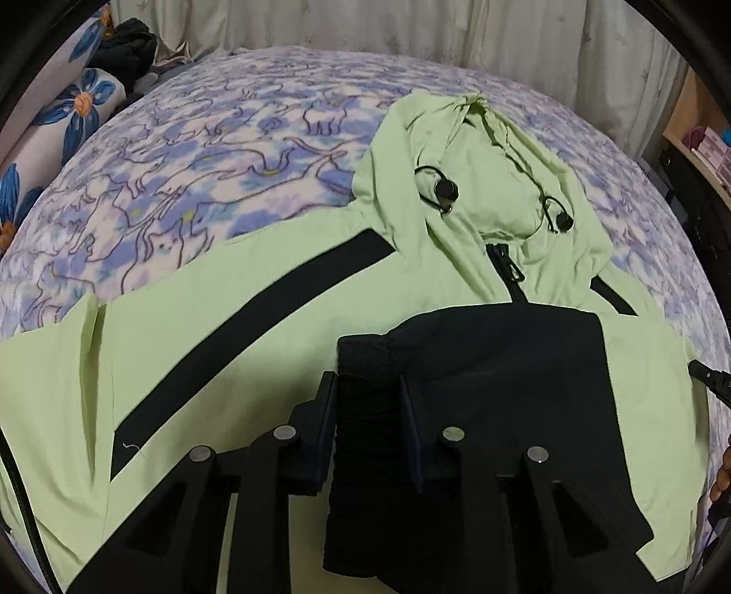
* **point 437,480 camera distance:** 6.2 cm
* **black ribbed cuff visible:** true
